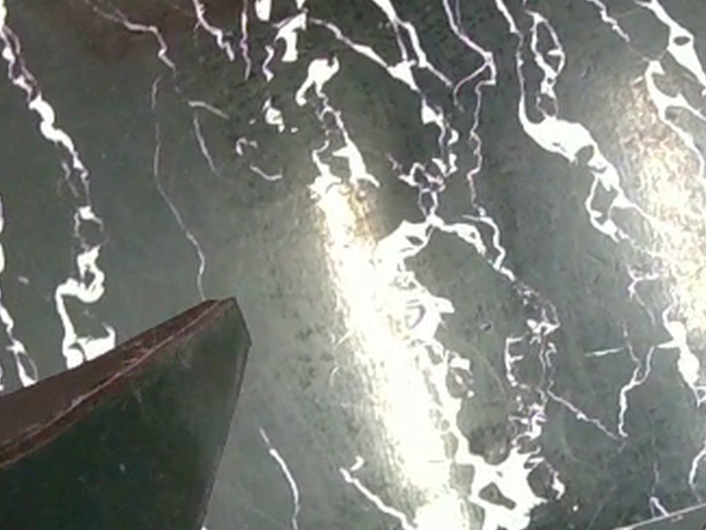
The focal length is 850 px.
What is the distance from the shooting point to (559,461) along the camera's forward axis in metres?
0.367

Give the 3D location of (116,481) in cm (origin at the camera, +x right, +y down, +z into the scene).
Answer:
(-2.7, 2.5, 10.7)

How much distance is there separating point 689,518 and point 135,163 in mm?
287

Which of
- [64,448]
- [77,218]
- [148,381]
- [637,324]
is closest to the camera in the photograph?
[64,448]

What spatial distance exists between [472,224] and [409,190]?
0.030 m

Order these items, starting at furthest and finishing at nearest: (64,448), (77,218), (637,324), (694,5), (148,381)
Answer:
(77,218), (637,324), (694,5), (148,381), (64,448)

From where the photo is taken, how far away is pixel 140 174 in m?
0.369

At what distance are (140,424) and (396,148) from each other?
25.4 centimetres

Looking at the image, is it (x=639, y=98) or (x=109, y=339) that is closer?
(x=639, y=98)

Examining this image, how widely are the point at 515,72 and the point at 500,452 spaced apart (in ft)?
0.538

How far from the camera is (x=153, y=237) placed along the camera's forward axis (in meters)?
0.373

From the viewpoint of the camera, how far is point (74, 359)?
38.6 cm

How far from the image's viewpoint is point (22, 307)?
15.16 inches

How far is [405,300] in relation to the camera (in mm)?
364

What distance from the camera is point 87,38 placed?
36.2 centimetres

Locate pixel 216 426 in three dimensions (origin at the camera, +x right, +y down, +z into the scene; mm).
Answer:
(-21, 26, 143)

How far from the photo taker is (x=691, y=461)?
14.16 inches

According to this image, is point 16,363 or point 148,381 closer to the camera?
point 148,381

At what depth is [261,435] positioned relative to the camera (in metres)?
0.382

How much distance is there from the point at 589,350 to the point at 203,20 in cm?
21.3

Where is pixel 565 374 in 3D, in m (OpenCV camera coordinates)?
(0.092, 0.048, 0.360)

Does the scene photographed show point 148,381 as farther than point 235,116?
No

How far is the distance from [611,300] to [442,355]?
0.250ft
